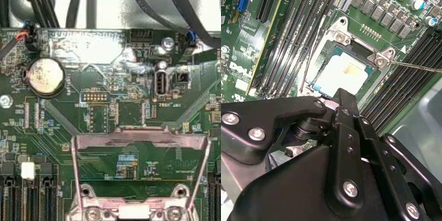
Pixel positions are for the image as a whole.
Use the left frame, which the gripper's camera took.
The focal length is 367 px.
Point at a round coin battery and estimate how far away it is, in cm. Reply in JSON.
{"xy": [46, 76], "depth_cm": 20.9}
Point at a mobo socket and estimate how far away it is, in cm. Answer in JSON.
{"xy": [131, 213], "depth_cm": 20.8}
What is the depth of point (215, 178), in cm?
21.1
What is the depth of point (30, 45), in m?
0.205
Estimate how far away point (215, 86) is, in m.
0.218
